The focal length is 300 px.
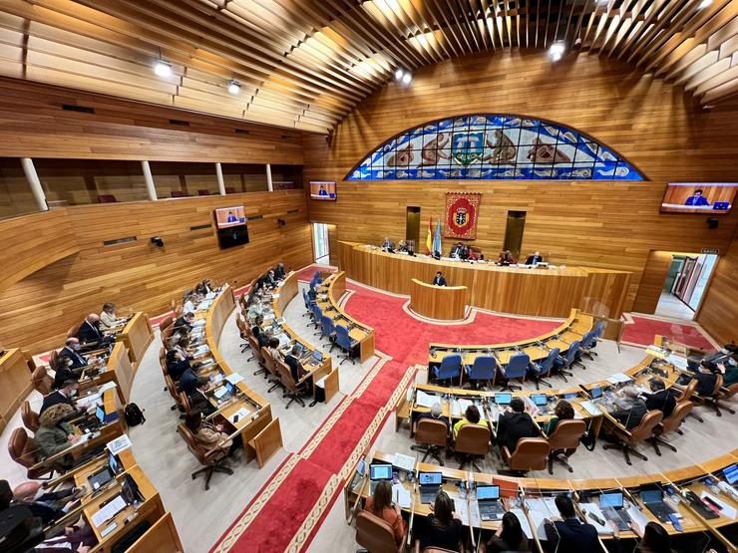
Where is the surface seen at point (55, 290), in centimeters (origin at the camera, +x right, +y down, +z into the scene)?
(-793, 35, 750)

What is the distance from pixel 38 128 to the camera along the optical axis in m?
6.72

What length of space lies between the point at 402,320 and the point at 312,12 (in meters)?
7.84

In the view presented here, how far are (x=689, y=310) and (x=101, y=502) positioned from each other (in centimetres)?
1539

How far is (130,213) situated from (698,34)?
14.1 metres

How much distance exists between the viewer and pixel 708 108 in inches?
308

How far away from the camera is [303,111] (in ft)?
37.0

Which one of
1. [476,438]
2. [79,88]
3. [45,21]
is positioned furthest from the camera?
[79,88]

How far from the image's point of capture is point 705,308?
874cm

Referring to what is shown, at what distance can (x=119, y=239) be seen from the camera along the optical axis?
8.45m

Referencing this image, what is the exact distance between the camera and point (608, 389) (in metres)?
5.01

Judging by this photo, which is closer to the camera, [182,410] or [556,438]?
[556,438]

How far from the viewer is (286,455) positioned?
464cm

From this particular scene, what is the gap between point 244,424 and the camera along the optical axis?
4.45 meters

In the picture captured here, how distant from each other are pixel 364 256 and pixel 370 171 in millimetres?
4056

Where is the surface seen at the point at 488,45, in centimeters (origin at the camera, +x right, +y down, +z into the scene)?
(387, -752, 965)

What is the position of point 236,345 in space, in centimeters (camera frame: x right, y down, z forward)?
(-352, 183, 791)

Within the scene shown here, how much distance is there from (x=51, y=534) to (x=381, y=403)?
14.5 feet

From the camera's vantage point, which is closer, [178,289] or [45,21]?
[45,21]

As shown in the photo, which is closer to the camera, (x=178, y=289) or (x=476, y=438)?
(x=476, y=438)

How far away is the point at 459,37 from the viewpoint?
890 centimetres

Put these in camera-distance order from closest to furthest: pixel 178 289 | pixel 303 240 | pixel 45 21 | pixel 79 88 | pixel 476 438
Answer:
pixel 476 438, pixel 45 21, pixel 79 88, pixel 178 289, pixel 303 240

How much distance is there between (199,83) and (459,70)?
8.33 m
